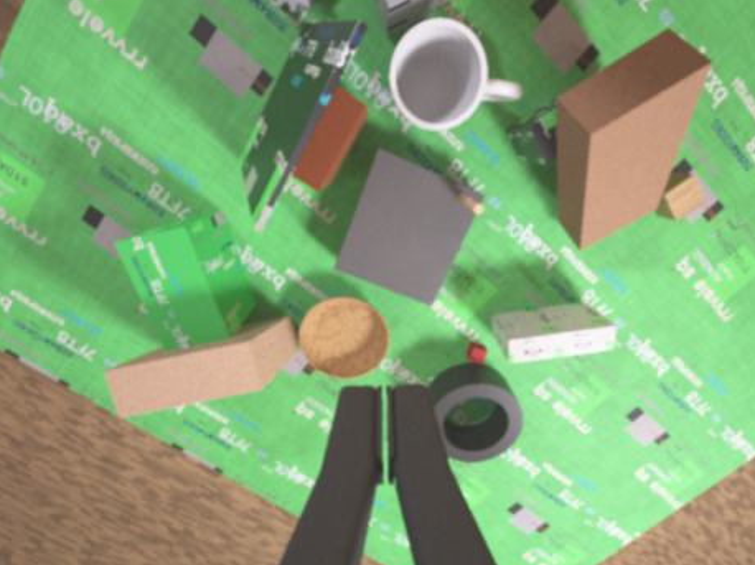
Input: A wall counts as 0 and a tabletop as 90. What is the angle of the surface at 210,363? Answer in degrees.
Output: 77
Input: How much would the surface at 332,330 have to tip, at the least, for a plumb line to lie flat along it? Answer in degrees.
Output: 90
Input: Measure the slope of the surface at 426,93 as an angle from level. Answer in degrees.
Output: 0
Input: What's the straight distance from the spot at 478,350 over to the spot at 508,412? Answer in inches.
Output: 3.1
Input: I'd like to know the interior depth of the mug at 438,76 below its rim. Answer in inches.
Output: 3.0
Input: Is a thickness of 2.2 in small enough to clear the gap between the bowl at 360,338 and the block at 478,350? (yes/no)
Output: Yes.
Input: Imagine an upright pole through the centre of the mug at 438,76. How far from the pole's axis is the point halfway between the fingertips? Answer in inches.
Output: 4.3
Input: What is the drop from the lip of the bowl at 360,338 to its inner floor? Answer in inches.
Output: 0.9
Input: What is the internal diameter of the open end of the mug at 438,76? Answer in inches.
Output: 2.5
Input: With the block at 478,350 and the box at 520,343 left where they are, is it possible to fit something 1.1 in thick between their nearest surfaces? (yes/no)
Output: No.
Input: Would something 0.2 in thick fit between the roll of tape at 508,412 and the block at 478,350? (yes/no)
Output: Yes.
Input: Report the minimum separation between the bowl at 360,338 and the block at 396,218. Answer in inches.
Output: 1.0
